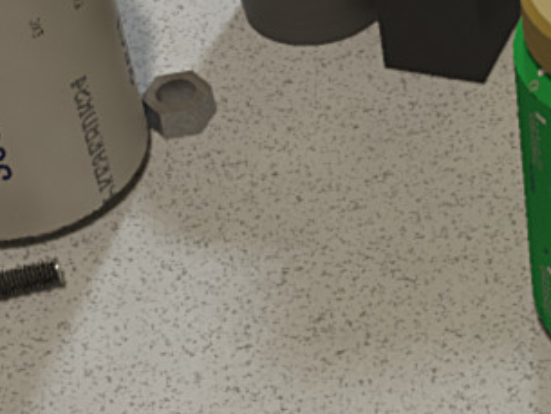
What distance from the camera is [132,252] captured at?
609 mm

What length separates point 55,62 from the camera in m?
0.58

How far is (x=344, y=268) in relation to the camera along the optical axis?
1.940 feet

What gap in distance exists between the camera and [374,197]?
0.61m

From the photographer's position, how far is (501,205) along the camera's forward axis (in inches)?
23.68

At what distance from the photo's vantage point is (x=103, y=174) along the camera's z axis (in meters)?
0.61

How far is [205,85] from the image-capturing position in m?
0.65
